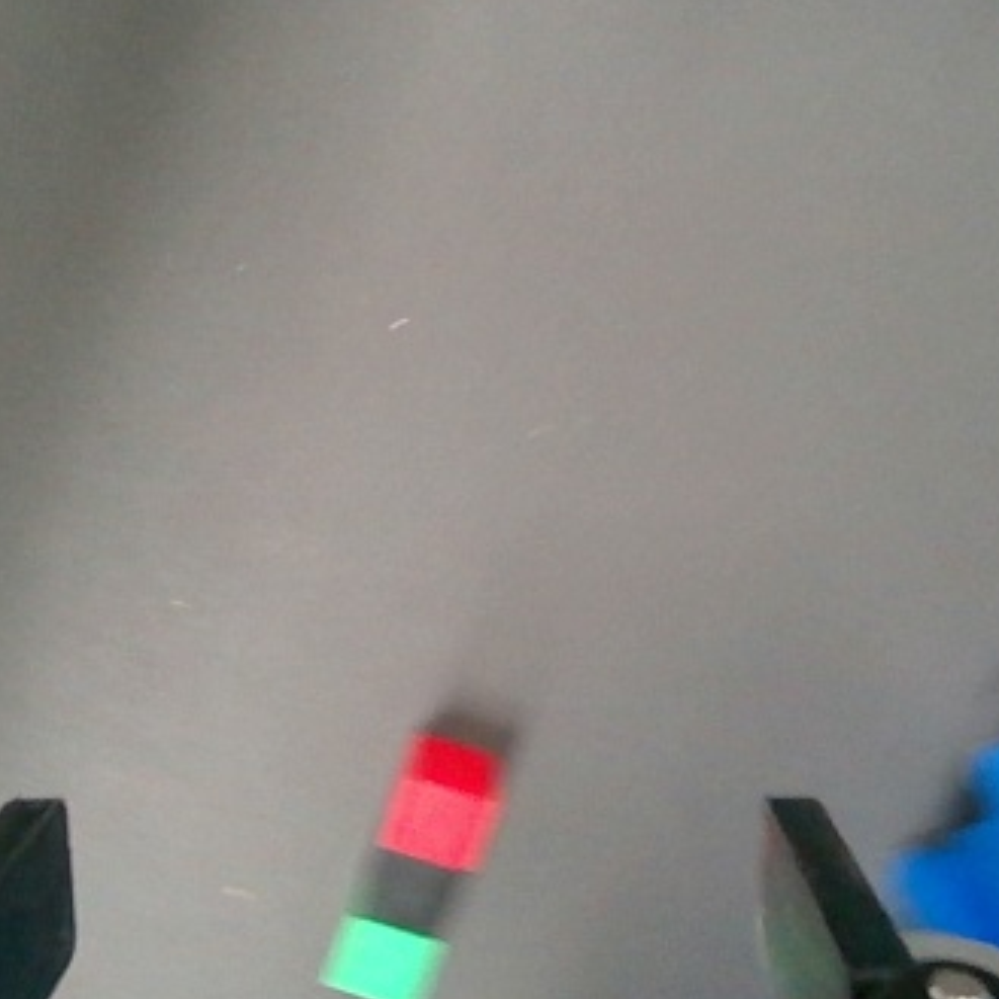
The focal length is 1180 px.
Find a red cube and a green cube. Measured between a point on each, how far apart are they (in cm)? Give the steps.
Red cube: at (444, 803), depth ≈ 47.7 cm
Green cube: at (378, 961), depth ≈ 49.8 cm
Gap in the image plane ≈ 8.0 cm
Depth gap = 49.8 - 47.7 = 2.1 cm
Total distance = √(gap in the image plane² + depth gap²) = √(8.0² + 2.1²) = 8.3 cm
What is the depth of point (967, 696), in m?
0.49
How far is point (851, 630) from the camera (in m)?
0.48
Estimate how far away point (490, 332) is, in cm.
45.6
